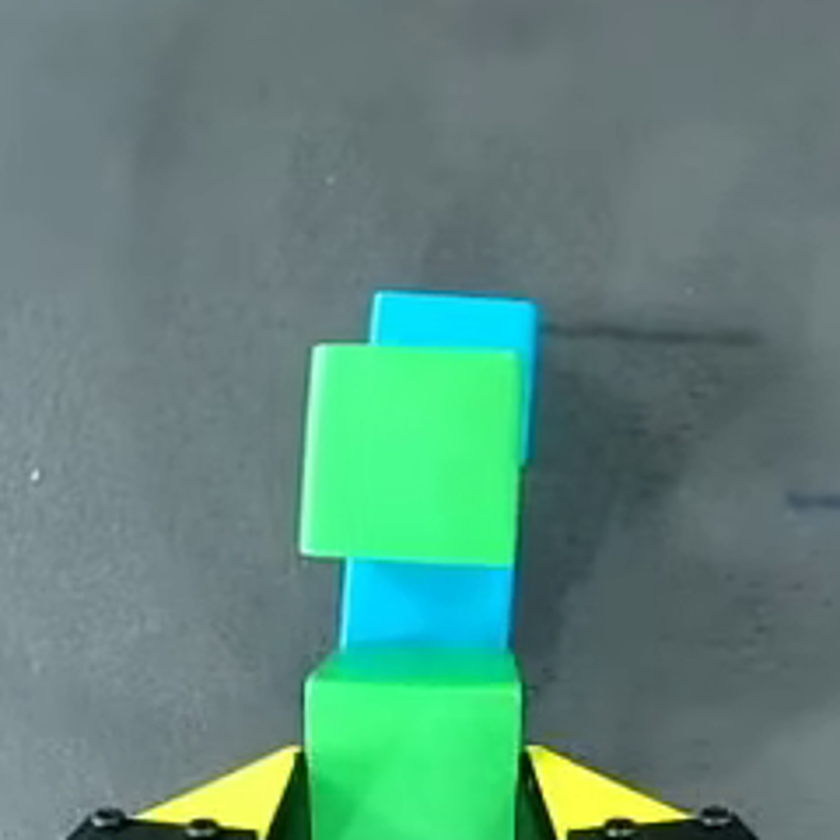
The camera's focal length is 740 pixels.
Let's figure out how wide the green cube @ 411,428 is. (in centimetres) Tell me briefly. The green cube @ 411,428: about 3.0 centimeters.
